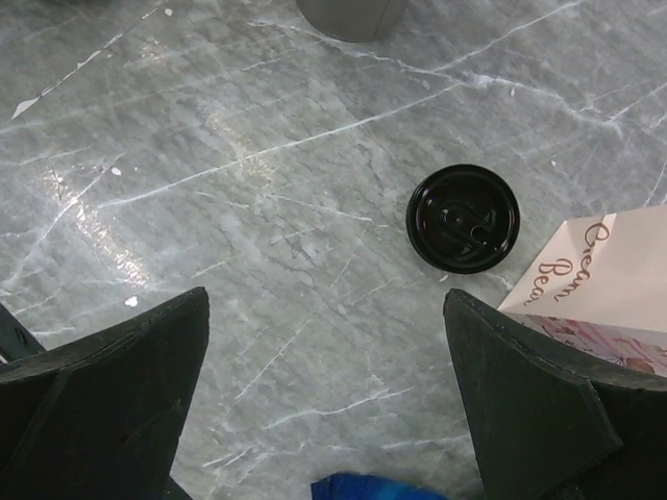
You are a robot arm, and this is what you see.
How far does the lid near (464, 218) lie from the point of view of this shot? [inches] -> ~13.8 in
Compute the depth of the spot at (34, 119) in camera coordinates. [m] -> ~0.327 m
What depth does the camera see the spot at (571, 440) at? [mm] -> ~68 mm
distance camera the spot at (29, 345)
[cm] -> ~32.1 cm
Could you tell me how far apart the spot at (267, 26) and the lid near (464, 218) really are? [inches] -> ~9.4 in
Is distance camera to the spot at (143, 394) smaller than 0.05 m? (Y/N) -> N
